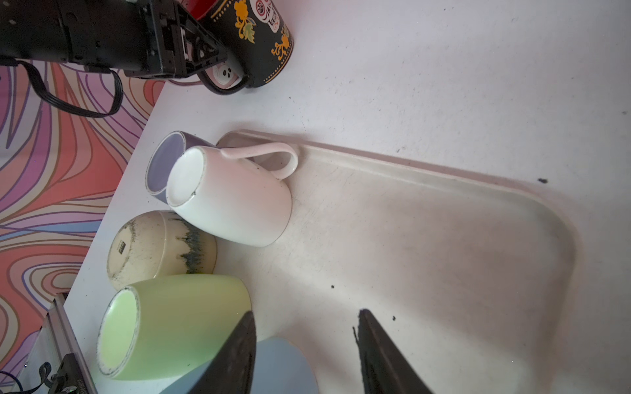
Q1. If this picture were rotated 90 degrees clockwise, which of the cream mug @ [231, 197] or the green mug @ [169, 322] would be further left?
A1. the green mug

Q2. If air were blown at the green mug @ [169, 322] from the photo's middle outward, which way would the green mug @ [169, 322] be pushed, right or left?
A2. left

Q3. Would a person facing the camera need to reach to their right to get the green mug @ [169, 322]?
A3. yes

